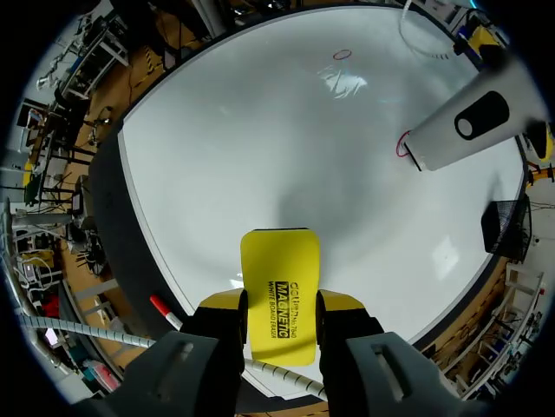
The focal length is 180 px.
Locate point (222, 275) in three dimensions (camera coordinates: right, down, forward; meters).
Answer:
(-0.069, 0.074, 0.197)

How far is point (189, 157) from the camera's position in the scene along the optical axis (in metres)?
0.201

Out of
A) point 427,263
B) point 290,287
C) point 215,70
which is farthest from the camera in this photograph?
point 215,70

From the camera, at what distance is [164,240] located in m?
0.204

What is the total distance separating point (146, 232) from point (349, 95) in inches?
12.95

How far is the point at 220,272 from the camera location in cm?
19.7

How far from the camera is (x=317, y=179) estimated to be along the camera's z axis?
0.188 meters

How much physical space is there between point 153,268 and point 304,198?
235 mm

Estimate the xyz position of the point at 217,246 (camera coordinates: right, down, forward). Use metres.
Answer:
(-0.074, 0.038, 0.197)

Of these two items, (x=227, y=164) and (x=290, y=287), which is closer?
(x=290, y=287)

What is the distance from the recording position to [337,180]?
18.6 cm

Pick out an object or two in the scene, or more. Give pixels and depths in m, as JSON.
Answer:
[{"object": "eraser", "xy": [279, 296], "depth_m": 0.106}]

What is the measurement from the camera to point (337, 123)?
7.30 inches

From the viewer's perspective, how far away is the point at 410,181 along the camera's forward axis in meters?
0.178

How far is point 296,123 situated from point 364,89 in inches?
4.37

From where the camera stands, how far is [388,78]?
0.178 m

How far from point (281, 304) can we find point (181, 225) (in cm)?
16.2

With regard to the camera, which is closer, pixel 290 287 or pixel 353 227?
pixel 290 287
